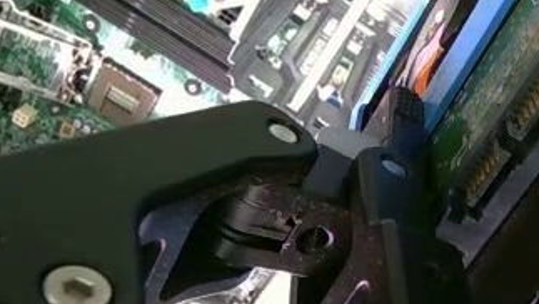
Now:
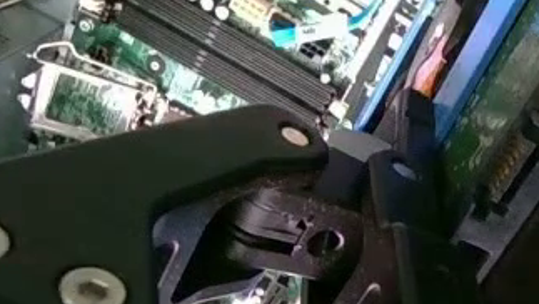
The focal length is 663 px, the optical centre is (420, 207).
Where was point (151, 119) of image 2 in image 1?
[87, 74]
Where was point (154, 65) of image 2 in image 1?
[89, 25]
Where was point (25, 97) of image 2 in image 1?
out of view
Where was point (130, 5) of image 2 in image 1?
out of view
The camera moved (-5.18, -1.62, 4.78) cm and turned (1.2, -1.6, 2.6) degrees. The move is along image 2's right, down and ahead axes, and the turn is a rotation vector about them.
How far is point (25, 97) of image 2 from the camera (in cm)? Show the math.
Match in image 1: out of view, so can't triangulate
Depth ≈ 37.9 cm
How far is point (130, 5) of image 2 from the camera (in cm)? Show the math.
Match in image 1: out of view, so can't triangulate
Depth ≈ 36.7 cm
